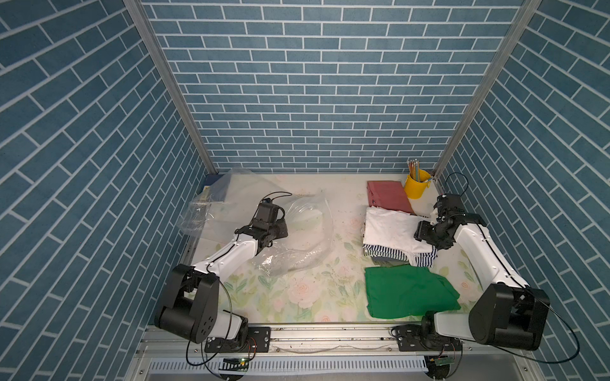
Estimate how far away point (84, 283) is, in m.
0.563
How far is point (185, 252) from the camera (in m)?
0.996
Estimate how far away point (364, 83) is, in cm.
90.3
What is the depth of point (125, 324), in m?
0.683
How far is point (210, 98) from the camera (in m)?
0.948
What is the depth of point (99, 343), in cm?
60.5
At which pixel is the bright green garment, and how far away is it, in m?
(395, 290), 0.849 m
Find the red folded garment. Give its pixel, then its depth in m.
(392, 195), 1.131 m
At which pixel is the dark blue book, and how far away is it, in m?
(216, 186), 1.153 m
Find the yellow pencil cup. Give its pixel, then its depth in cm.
(414, 190), 112.7 cm
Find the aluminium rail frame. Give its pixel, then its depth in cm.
(320, 352), 73.2 cm
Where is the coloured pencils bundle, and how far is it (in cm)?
(413, 164), 104.3 cm
